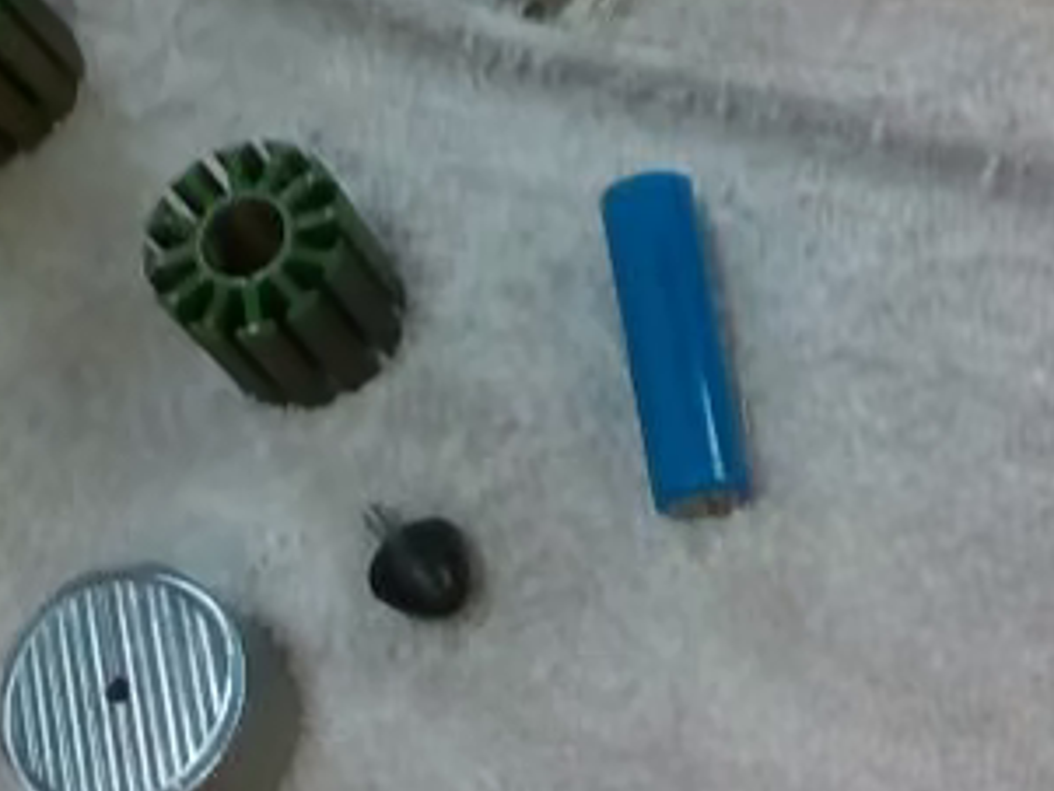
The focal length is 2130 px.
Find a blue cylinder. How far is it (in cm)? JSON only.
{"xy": [660, 264], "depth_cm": 39.9}
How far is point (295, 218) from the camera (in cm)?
39.6
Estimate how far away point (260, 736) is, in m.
0.39
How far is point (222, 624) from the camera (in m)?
0.39
